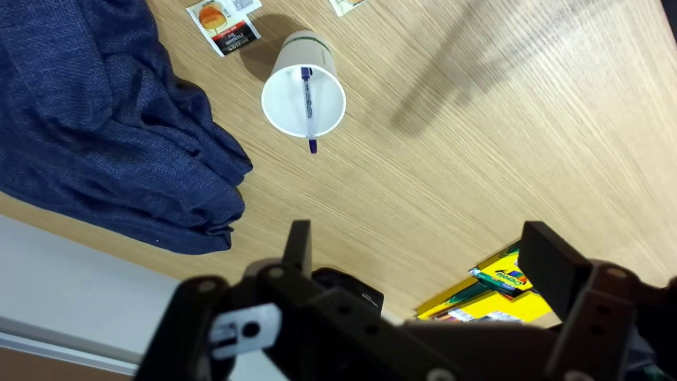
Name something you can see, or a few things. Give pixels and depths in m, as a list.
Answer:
- pen [309, 100]: 0.433 m

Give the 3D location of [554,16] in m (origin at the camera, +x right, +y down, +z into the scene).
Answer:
(0.249, -0.206, 0.455)

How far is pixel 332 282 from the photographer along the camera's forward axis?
0.830 metres

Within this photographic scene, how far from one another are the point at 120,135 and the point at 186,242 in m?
0.239

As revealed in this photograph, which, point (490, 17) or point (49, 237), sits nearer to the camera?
point (490, 17)

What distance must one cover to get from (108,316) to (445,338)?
0.799 m

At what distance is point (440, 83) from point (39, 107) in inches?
18.37

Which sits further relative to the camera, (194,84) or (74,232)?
(74,232)

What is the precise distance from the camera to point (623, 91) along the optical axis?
1.744ft

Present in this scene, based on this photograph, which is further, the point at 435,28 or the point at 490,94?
the point at 490,94

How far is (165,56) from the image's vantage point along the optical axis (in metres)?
0.453

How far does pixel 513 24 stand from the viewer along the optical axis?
18.12 inches

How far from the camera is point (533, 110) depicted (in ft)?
1.804

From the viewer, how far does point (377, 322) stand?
0.287 ft

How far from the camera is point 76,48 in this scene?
39.9 centimetres

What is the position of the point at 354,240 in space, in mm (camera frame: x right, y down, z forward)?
(24, 96, 759)

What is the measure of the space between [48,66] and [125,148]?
0.367 ft

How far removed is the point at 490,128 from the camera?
0.569 meters
